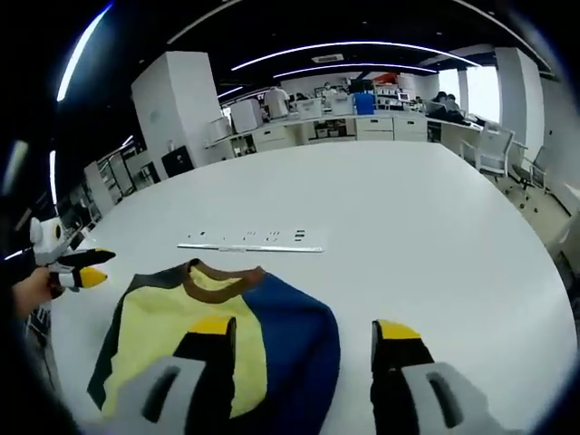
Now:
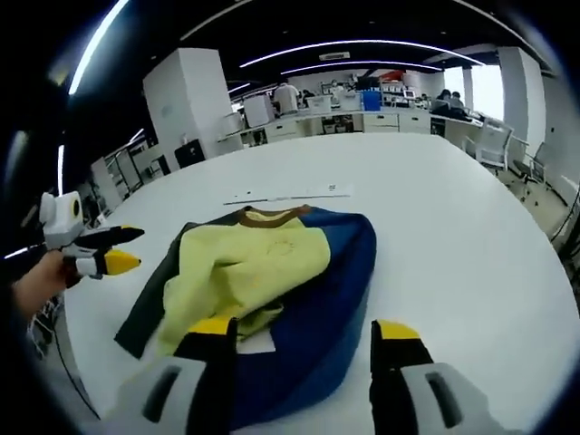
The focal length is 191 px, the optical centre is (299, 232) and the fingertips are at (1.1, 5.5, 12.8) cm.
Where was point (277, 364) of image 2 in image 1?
out of view
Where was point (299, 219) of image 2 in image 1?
[243, 299]
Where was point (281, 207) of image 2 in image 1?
[231, 267]
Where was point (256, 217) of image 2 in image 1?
[198, 281]
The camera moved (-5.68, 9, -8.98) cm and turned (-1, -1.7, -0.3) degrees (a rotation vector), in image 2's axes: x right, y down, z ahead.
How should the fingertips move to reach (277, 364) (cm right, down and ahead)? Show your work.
Match in image 1: out of view, so can't triangulate
Estimated depth ≈ 13.6 cm
Right of the camera ≈ -1.9 cm
Down from the camera ≈ 11.5 cm
Offset = (right, down, depth) − fingertips = (-1.9, 11.5, 13.6) − (1.1, 5.5, 12.8) = (-3.0, 6.0, 0.8) cm
Between the fingers? no
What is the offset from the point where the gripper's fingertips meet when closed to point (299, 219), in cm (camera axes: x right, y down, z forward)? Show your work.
Match in image 1: (243, 299)
Lens distortion: small
With the camera's turn undone = (243, 299) rotated by (1, 1.7, 0.3) degrees = (249, 294)
Parallax in y = 294 − 219 = 75 px
Pixels from centre = 294 − 232 = 62 px
Depth = (focal length × move down − pixels from centre × move ahead) ÷ parallax = (191 × 9 − 62 × (-8.98)) ÷ 75 = (1719 − (-556.76)) ÷ 75 = 2275.76 ÷ 75 = 30.3 cm
Right of the camera = (x − centre x) × depth ÷ focal length = (299 − 299) × 30.3 ÷ 191 = 0.0 cm
Down from the camera = (y − centre y) × depth ÷ focal length = (219 − 232) × 30.3 ÷ 191 = -2.1 cm
Offset = (right, down, depth) − fingertips = (0.0, -2.1, 30.3) − (1.1, 5.5, 12.8) = (-1.1, -7.6, 17.5) cm
Between the fingers? no
